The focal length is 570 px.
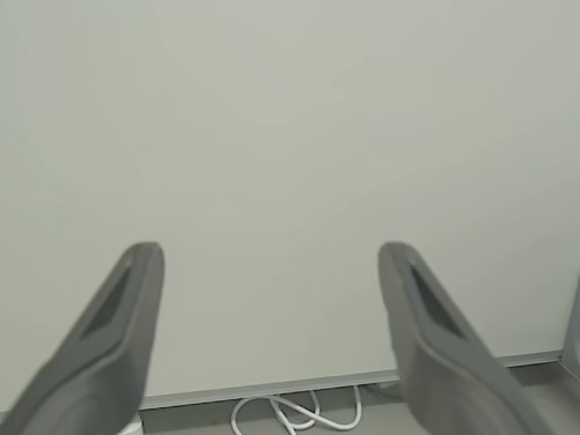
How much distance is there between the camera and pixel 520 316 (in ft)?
2.76

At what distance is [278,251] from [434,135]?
0.24 metres

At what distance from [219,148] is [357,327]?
1.062 ft

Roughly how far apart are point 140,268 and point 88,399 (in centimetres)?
2.8

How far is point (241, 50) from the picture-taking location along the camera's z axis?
625 mm

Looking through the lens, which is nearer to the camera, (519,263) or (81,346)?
(81,346)

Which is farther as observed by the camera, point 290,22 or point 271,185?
point 271,185

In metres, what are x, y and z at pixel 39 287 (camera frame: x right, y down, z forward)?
(-0.304, 0.085, 0.686)

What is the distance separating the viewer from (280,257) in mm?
729

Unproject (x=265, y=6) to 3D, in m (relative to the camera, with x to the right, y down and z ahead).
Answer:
(-0.026, -0.230, 0.613)

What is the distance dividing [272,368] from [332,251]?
193mm

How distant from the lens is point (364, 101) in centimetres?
67.2

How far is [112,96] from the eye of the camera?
618 mm

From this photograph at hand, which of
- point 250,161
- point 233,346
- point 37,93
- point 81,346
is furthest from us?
point 233,346

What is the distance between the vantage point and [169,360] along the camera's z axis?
0.75 meters

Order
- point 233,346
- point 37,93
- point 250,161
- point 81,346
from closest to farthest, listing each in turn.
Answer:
point 81,346 < point 37,93 < point 250,161 < point 233,346

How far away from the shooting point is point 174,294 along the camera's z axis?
0.72 metres

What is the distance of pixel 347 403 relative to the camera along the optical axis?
0.88m

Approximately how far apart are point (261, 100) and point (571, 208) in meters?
0.46

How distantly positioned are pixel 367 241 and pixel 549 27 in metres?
0.34

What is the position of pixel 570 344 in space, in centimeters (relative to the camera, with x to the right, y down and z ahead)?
(43.7, 19.7, 87.7)

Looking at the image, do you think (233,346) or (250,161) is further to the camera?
(233,346)

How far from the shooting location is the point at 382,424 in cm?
84.3
